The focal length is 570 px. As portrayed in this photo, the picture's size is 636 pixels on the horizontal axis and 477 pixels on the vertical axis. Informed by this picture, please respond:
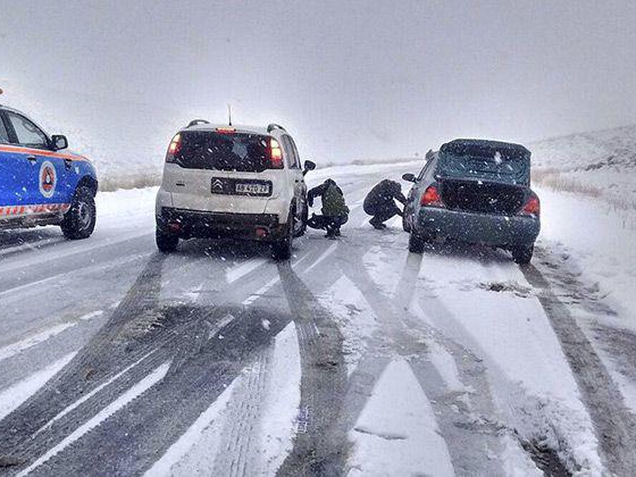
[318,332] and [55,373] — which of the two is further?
[318,332]

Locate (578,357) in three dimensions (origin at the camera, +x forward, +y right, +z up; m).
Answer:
(4.73, 2.08, -0.95)

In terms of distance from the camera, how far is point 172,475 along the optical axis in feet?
8.53

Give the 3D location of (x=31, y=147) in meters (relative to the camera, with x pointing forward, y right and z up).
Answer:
(8.10, -4.18, 1.33)

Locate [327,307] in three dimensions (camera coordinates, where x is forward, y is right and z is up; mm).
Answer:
(5671, 91, -678)

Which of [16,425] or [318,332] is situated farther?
[318,332]

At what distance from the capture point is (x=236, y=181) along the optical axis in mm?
7519

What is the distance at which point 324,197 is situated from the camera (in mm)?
10702

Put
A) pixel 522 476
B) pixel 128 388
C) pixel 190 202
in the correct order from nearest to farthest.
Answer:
pixel 522 476, pixel 128 388, pixel 190 202

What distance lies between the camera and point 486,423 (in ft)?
11.1

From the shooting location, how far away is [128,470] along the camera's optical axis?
103 inches

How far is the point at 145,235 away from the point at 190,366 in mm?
6203

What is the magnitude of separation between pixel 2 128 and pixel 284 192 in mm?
4003

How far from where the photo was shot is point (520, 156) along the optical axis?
9.38 m

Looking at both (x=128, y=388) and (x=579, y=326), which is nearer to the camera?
(x=128, y=388)

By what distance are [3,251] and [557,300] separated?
7.25 metres

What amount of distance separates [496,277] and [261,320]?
3.90m

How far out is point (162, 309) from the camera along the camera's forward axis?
5.24 meters

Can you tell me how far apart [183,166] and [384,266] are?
308cm

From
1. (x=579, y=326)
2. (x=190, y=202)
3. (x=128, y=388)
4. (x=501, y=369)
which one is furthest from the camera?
(x=190, y=202)

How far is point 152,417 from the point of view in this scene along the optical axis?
10.3ft

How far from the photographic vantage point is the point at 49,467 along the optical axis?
8.50 feet

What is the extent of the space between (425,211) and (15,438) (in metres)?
6.93
